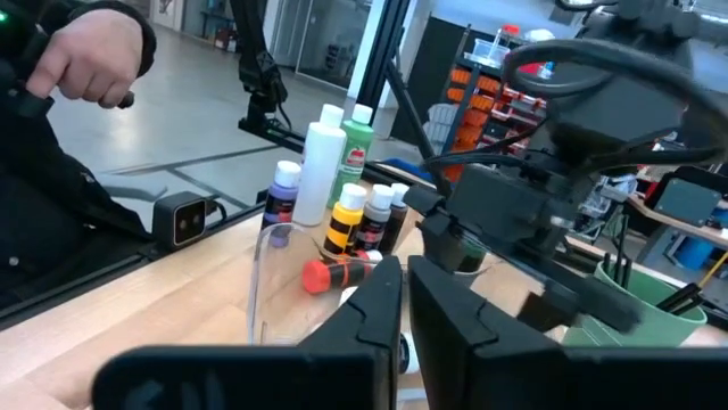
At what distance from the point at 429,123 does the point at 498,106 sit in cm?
52.4

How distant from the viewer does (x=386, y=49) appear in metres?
0.677

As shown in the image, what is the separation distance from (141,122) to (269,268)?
3.264 m

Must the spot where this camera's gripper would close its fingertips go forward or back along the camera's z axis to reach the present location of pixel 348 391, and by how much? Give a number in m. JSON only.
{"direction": "back", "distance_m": 0.073}

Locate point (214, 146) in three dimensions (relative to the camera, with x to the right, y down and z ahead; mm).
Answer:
(-1243, -494, 3027)

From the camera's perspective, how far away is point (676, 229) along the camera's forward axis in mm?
1769

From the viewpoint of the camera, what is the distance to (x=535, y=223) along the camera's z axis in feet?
0.735

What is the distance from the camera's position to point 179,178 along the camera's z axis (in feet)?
7.922

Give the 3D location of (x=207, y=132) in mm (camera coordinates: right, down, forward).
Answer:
(-1405, -655, 3273)

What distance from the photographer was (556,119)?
208 mm

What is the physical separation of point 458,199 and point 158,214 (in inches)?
11.53

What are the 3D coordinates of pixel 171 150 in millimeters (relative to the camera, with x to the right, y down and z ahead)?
(-1441, -412, 2723)

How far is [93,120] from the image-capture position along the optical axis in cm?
282.7

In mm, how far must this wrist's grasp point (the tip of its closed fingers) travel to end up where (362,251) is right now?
350

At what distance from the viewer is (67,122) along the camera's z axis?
2647mm

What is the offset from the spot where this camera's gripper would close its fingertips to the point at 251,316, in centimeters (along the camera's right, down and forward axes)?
(-11.0, 7.7, 21.4)

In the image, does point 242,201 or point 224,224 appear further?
point 242,201

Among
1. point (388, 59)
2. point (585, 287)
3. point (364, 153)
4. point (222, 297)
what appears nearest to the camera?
point (585, 287)

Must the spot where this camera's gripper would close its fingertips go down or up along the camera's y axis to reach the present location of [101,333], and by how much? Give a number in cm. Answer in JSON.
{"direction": "down", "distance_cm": 7.6}

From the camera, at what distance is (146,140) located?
9.047 ft

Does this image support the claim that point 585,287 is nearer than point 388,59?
Yes

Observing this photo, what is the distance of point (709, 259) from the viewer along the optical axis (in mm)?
2996

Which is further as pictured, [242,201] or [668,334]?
[242,201]

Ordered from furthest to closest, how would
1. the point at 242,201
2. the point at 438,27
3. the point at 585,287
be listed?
1. the point at 438,27
2. the point at 242,201
3. the point at 585,287

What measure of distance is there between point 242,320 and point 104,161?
2.523 m

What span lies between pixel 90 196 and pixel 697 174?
7.550ft

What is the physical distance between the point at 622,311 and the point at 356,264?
25.2cm
